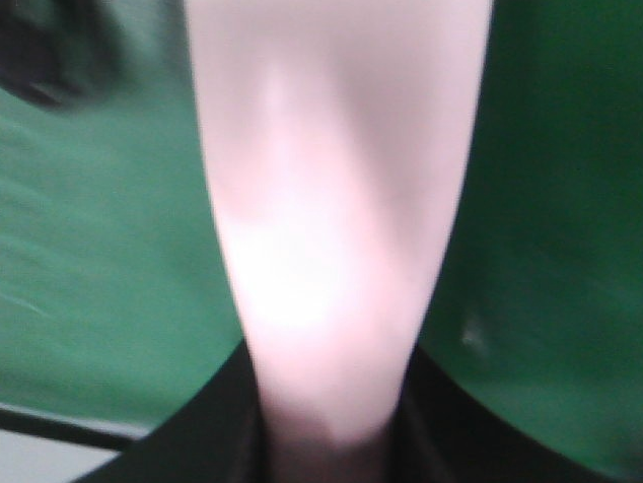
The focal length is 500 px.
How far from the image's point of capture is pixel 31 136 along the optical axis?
0.488 ft

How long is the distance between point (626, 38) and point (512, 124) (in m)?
0.031

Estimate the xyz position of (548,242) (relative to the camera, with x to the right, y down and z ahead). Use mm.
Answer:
(65, 0, 144)

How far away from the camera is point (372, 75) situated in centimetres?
6.5

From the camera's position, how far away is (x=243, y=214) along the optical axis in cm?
7.6

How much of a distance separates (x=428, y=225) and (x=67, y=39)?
0.111 m

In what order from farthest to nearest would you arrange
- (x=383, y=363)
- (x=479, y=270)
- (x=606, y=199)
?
(x=479, y=270)
(x=606, y=199)
(x=383, y=363)

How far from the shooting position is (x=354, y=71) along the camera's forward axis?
0.212 ft

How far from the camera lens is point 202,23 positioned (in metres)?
0.068

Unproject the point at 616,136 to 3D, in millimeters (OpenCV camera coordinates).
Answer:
(75, -27, 127)

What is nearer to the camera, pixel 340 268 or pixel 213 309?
pixel 340 268

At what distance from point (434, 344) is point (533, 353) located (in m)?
0.033

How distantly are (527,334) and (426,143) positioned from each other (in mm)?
120

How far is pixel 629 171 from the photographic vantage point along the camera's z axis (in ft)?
0.431

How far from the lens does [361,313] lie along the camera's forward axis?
0.079 m

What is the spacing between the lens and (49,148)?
150mm

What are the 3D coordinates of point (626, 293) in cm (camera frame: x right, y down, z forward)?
(8.9, 1.5, 14.8)

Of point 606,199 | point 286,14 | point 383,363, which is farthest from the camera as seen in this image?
point 606,199

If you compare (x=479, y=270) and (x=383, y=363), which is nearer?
(x=383, y=363)

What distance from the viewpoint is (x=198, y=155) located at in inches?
5.72

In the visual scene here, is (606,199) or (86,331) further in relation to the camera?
(86,331)

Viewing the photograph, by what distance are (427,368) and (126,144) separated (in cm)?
10.9
